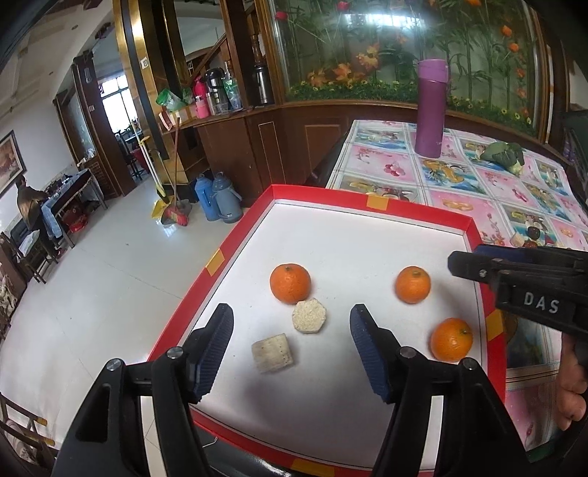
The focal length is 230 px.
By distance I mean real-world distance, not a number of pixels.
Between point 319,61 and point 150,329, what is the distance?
1878 mm

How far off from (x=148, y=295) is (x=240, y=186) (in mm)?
1025

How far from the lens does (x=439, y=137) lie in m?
0.38

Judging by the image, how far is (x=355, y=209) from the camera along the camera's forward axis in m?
0.27

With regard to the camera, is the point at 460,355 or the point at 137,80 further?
the point at 137,80

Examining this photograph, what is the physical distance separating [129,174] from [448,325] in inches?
154.07

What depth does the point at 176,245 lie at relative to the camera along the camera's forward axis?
1582 mm

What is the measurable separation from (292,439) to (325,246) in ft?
0.60

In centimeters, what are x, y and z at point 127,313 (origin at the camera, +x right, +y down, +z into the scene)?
(-108.7, 47.6, 113.9)

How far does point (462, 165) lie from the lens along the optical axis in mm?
381

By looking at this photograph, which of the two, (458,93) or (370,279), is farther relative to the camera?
(458,93)

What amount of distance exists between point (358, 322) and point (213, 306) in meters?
0.14

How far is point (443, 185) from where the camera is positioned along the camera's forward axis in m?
0.32

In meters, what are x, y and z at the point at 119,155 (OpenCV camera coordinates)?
(-2.631, -1.298, 2.529)

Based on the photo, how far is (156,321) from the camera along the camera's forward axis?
1.09 metres

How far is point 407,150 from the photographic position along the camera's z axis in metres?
0.44

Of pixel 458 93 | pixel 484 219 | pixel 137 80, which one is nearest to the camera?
pixel 484 219

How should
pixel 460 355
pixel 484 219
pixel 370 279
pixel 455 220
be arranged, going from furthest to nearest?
pixel 484 219 → pixel 455 220 → pixel 370 279 → pixel 460 355

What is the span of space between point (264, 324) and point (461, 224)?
0.25m

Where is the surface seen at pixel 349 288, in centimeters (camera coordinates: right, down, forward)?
(4.9, 4.4, 19.5)

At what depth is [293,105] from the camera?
4.101 ft

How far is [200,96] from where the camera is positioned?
1.36 metres

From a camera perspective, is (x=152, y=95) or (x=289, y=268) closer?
(x=289, y=268)
